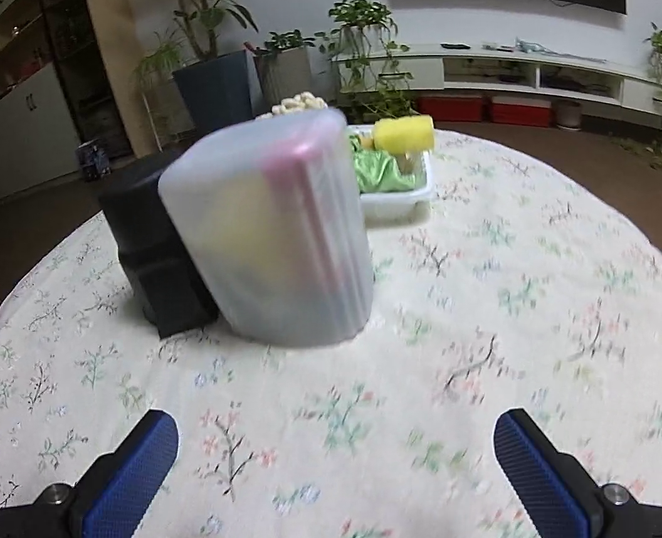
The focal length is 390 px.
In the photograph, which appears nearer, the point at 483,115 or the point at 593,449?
the point at 593,449

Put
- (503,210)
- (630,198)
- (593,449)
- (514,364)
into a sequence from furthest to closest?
(630,198), (503,210), (514,364), (593,449)

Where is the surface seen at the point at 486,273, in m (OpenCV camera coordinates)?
(0.113, 0.002, 0.265)

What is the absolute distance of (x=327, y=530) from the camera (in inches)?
5.71

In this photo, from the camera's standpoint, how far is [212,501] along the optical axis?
0.162 m

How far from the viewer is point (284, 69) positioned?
1.712m

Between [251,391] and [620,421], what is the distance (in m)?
0.217

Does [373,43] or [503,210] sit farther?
[373,43]

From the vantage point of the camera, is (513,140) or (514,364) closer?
(514,364)

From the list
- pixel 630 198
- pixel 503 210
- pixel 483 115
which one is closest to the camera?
pixel 503 210

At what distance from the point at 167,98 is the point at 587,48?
254.7 centimetres

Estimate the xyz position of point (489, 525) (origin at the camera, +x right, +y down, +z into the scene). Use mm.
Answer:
(71, 112, 132)

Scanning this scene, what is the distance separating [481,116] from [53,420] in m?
2.120

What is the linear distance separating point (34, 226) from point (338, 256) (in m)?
2.669

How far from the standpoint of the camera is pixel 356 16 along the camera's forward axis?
157.7 cm

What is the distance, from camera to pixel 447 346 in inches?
8.66

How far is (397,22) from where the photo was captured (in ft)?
5.765

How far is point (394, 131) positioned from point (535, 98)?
1809 millimetres

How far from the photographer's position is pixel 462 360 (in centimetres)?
20.9

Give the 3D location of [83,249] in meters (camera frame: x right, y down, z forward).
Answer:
(-0.310, -0.031, 0.412)

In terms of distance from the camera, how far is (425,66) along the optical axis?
1613 mm

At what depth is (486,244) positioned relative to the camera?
29.1 centimetres

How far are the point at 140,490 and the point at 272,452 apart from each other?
0.376 feet
